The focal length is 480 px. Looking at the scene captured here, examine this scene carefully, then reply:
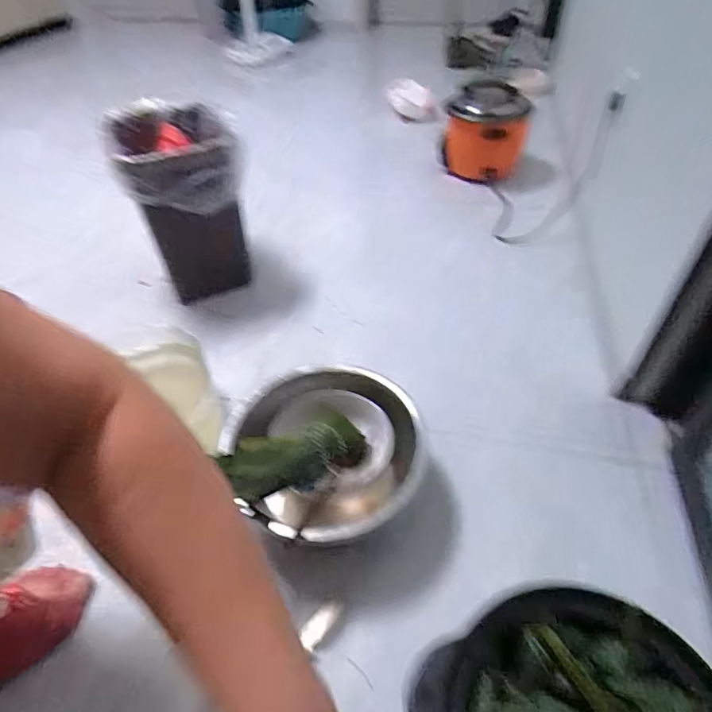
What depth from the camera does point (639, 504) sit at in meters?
0.738

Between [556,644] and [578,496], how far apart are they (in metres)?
0.342

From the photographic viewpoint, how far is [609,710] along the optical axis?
0.428 meters

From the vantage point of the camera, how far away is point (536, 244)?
1191 millimetres

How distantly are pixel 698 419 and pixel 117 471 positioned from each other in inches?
31.95

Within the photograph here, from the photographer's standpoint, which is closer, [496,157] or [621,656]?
[621,656]

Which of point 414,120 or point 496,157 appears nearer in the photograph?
point 496,157

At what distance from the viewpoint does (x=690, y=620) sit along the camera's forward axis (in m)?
0.635

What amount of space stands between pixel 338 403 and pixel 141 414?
0.481 metres

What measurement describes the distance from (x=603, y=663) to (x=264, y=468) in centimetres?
40.2

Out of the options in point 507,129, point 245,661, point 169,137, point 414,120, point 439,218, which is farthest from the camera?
point 414,120

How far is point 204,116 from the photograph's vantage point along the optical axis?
3.304ft

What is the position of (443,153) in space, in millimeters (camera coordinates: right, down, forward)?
(271, -629, 1490)

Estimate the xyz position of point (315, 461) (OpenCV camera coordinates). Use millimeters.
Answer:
(-52, 136, 616)

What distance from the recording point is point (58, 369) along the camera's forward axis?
9.11 inches

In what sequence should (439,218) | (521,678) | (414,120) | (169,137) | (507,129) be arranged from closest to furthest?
(521,678)
(169,137)
(507,129)
(439,218)
(414,120)

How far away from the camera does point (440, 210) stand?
161.9 cm

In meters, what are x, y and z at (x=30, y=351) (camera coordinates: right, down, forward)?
(-0.152, -0.002, 0.224)

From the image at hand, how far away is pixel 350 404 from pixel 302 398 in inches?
2.93

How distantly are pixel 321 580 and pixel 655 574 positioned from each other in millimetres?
481

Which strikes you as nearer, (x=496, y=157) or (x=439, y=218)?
(x=496, y=157)

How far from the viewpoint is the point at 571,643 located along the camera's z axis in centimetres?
47.1

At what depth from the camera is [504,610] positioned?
490 millimetres
